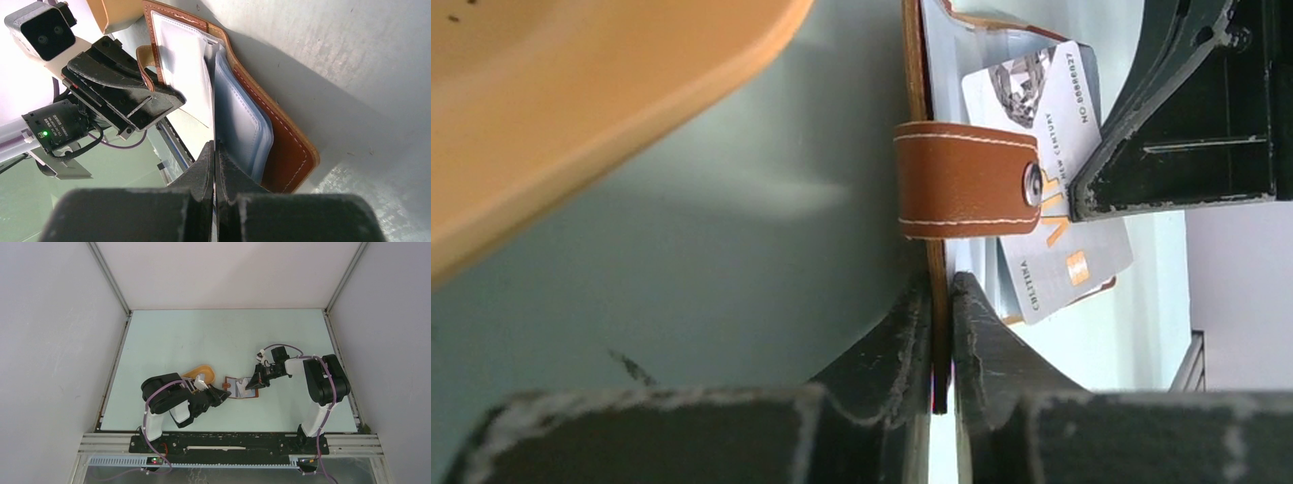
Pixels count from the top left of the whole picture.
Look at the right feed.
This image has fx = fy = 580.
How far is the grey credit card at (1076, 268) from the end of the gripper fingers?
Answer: The gap is 7.1 cm.
